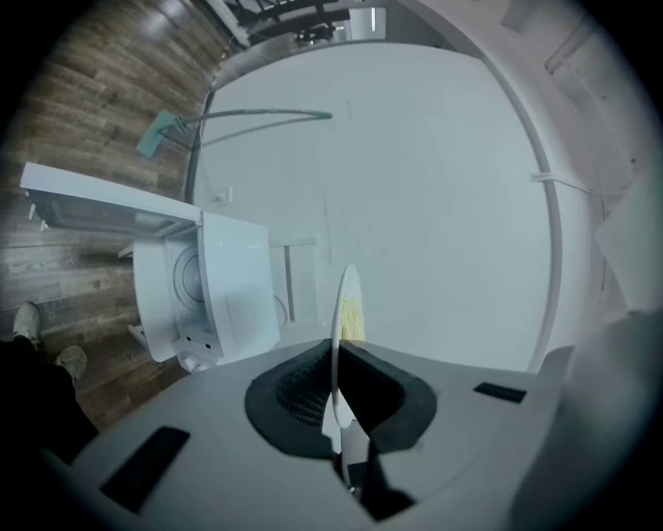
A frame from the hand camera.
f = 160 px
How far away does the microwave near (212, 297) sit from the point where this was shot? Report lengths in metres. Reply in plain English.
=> The camera is separated from the microwave near (212, 297) by 0.298 m.
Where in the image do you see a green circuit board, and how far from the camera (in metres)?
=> There isn't a green circuit board in this view.
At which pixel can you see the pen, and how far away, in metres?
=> There isn't a pen in this view.
